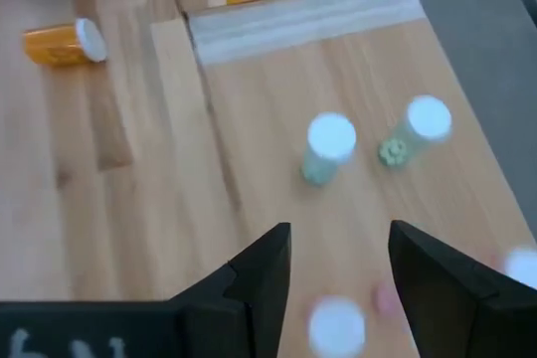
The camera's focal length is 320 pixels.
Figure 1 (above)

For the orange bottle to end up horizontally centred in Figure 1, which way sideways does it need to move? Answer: right
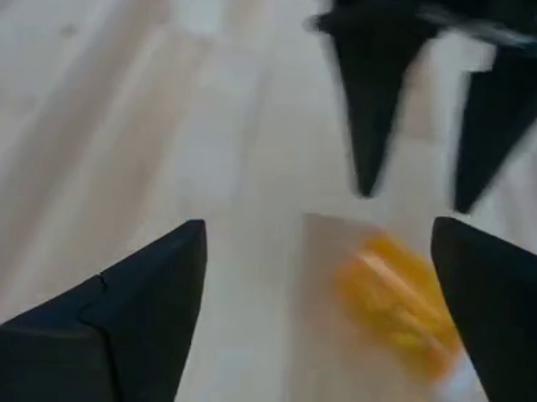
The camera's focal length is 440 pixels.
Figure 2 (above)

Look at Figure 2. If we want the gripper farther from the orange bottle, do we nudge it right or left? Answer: left
